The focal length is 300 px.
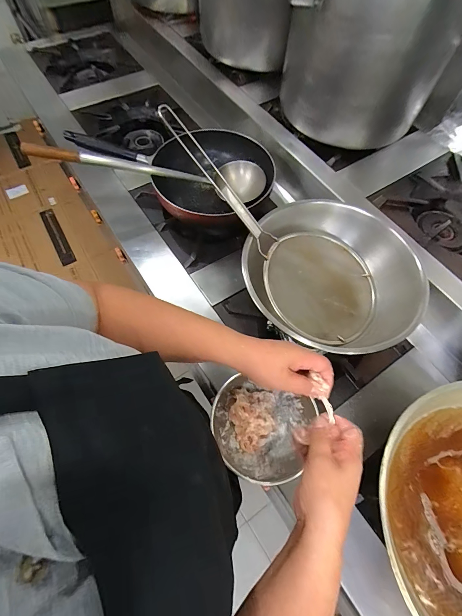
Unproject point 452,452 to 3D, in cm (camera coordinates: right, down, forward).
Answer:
(34.6, 22.5, 46.9)

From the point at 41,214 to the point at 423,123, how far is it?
1.841m

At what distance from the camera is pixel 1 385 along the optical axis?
0.178 m

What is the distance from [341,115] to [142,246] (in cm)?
53.9

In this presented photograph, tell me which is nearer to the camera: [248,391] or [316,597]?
[316,597]

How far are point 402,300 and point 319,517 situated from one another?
1.248 feet

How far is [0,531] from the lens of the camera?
142mm

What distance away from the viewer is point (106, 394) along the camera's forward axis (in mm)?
222

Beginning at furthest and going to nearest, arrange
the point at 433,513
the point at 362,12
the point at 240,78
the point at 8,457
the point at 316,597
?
1. the point at 240,78
2. the point at 362,12
3. the point at 433,513
4. the point at 316,597
5. the point at 8,457

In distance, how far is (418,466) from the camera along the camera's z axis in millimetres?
457

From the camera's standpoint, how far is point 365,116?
2.192 ft

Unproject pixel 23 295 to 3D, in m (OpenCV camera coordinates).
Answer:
(-0.166, -0.010, 0.240)

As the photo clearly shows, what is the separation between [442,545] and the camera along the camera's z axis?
1.360ft

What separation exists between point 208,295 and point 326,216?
0.945 feet

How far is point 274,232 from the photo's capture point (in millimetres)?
610

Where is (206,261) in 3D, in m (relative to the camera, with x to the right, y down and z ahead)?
(-0.055, -0.107, 0.685)

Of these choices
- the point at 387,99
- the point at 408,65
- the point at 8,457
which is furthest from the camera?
the point at 387,99

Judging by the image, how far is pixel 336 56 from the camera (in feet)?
1.955

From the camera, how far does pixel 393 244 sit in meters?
0.528

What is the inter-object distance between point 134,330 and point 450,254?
728 millimetres

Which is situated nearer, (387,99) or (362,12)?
(362,12)

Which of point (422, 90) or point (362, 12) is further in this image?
point (422, 90)

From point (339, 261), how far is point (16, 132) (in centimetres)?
239.3
